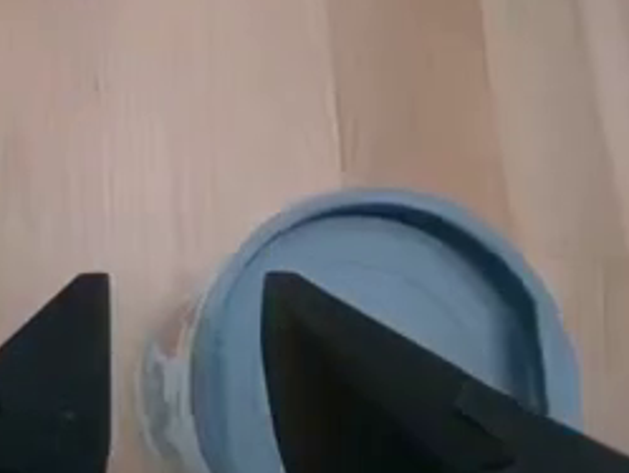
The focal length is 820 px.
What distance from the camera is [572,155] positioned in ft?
0.860

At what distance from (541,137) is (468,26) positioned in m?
0.039

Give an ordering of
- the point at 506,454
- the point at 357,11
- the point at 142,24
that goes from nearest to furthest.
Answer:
the point at 506,454
the point at 142,24
the point at 357,11

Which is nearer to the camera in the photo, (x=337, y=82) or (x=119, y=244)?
(x=119, y=244)

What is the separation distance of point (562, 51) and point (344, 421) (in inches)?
8.41

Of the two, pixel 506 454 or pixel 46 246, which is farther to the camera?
pixel 46 246

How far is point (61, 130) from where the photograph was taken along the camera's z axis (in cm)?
21.6

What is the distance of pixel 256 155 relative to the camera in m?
0.232

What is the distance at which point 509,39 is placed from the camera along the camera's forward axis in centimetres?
26.5

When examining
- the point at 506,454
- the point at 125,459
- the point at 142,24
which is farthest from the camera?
the point at 142,24

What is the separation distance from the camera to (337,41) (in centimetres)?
24.7

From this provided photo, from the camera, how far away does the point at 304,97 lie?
24.0 cm

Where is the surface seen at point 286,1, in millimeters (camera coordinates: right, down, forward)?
(-9, -70, 245)

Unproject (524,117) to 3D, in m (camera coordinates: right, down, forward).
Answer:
(0.059, -0.035, 0.260)

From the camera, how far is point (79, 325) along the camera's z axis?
0.275 ft

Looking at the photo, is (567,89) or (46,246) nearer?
(46,246)

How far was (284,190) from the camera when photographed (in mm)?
232

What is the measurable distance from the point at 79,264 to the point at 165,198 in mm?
30

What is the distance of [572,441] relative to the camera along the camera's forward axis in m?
0.070

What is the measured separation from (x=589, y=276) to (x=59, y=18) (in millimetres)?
167

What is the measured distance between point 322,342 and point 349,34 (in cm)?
17.8

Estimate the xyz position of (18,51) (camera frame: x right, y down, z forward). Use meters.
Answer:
(-0.082, -0.052, 0.216)

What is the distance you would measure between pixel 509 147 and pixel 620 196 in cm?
3.5
